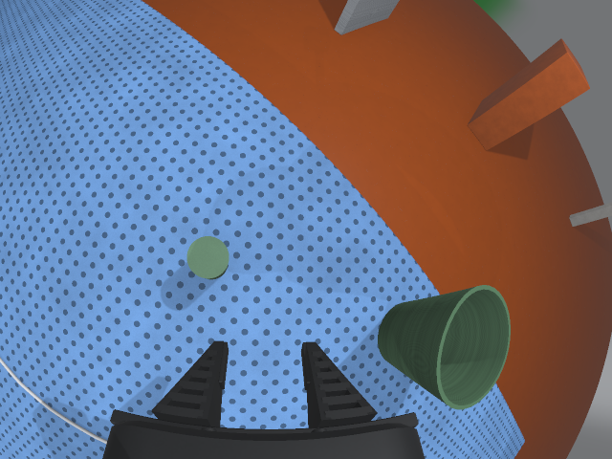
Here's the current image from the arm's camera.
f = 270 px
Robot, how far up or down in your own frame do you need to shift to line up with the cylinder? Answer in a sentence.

In the wrist camera image, the vertical offset of the cylinder from the gripper's pointing line is 1.1 cm up.

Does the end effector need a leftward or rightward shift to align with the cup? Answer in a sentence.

Compared with the jaws, the cup is off to the right.

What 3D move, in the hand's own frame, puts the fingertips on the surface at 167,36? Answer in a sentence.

For the jaws to reach the surface at 167,36, they need to travel 11.1 cm left, 17.1 cm up and 24.2 cm forward.

